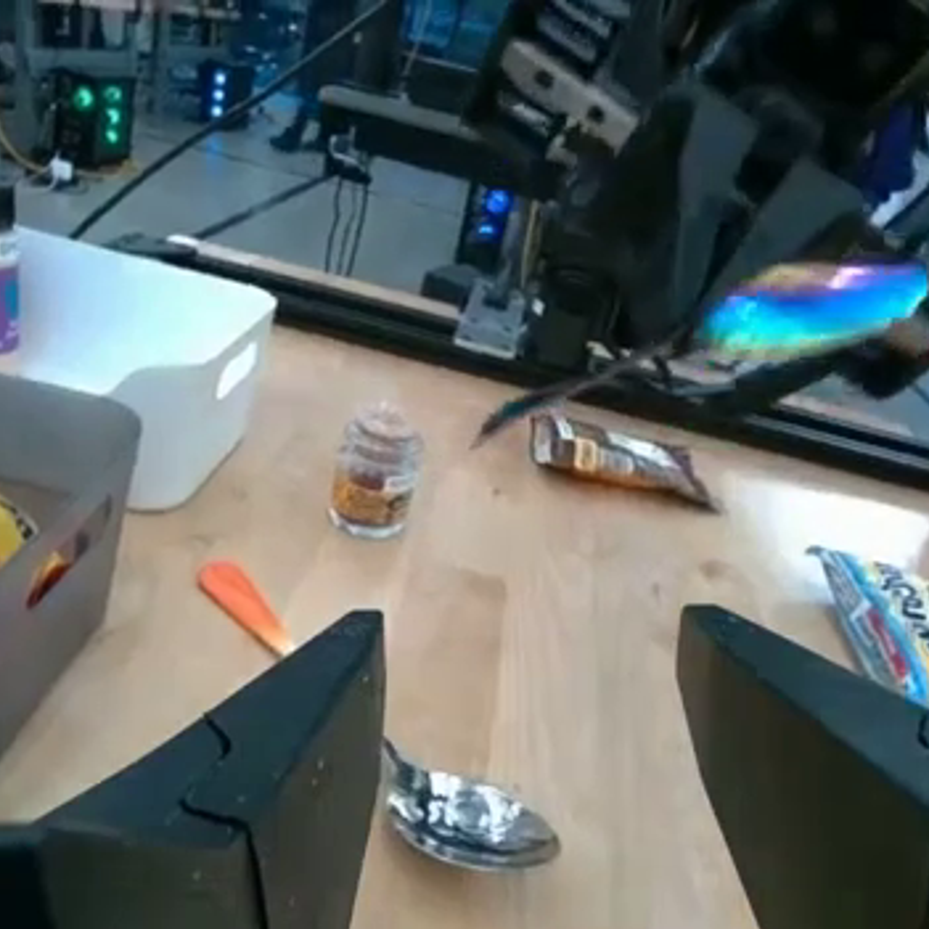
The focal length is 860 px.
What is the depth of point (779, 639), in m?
0.093
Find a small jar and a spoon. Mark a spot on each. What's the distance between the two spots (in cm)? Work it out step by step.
Small jar: pixel (374, 475), depth ≈ 41.8 cm
Spoon: pixel (472, 819), depth ≈ 27.1 cm
Offset across the image ≈ 11.9 cm
Depth offset = 41.8 - 27.1 = 14.7 cm
Straight-line distance = sqrt(offset across the image^2 + depth offset^2) = sqrt(11.9^2 + 14.7^2) = 18.9 cm
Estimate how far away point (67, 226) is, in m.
3.418
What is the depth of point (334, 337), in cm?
67.7
